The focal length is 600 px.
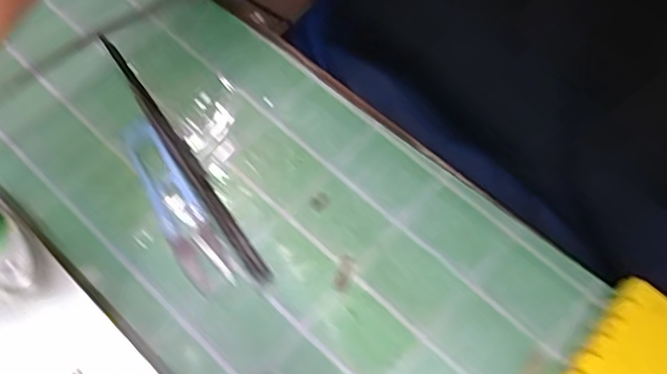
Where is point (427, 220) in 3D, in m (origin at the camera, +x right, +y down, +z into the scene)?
(0.051, 0.018, 0.340)

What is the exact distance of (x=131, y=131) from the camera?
33.7 cm

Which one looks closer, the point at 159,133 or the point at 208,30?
the point at 159,133

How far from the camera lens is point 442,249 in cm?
33.5

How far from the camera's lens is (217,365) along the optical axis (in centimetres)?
29.4

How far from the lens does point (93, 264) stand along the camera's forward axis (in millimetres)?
310

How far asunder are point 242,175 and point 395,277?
0.325ft

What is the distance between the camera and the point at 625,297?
1.043 feet

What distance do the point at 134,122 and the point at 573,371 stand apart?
264 millimetres

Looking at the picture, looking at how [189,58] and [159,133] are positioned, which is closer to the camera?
[159,133]

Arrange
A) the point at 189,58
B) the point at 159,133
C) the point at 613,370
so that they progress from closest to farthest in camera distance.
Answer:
the point at 613,370 → the point at 159,133 → the point at 189,58

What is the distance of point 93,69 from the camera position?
0.347 meters

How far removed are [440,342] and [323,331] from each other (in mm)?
59

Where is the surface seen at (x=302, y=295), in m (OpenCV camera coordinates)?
(-0.016, 0.055, 0.312)

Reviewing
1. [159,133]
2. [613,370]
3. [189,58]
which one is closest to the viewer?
[613,370]

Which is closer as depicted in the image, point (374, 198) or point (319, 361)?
point (319, 361)

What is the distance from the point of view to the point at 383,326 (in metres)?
0.320

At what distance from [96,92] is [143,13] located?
5.6 cm

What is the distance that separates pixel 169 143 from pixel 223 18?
4.02 inches

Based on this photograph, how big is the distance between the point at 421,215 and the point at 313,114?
0.086 meters

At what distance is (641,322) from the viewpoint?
12.20 inches

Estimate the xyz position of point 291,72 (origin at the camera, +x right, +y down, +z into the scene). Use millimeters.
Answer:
(-26, -71, 370)

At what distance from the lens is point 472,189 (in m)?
0.352
